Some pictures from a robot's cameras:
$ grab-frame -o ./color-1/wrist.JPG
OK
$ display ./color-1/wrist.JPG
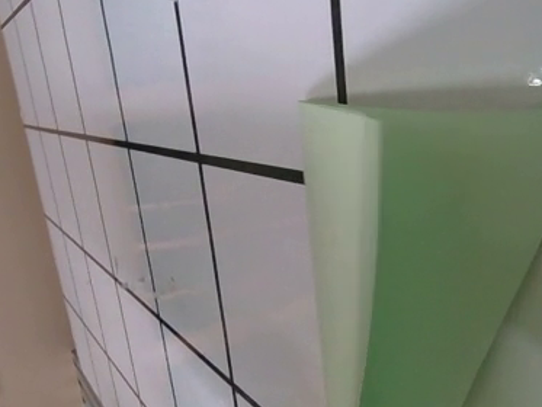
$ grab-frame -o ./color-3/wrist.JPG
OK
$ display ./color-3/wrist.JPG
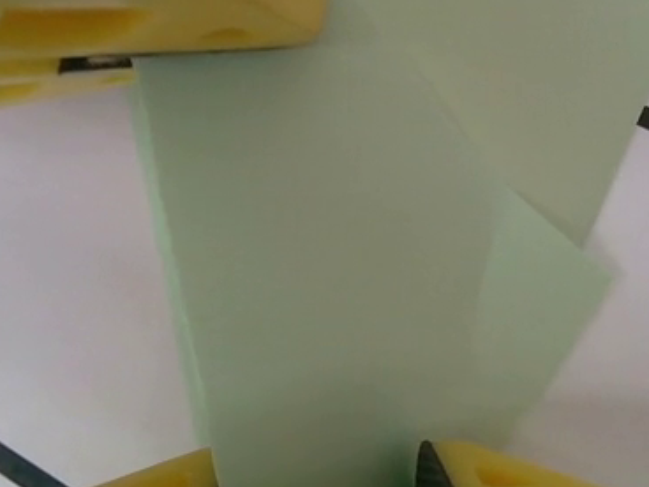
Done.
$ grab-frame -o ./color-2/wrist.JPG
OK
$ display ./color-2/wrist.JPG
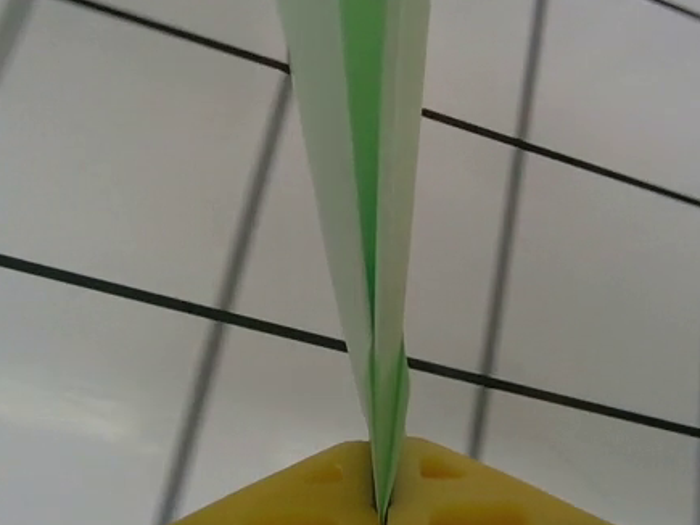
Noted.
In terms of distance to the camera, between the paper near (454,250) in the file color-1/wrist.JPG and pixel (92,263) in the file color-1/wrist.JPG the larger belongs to pixel (92,263) in the file color-1/wrist.JPG.
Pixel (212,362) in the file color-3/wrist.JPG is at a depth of 110 millimeters.
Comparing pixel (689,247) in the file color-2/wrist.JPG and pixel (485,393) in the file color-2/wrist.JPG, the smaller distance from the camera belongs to pixel (485,393) in the file color-2/wrist.JPG.
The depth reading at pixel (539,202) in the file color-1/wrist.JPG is 87 millimeters.
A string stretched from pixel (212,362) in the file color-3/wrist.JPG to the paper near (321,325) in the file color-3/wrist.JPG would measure 18 millimeters.
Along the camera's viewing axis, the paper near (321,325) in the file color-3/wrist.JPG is 110 millimeters out.
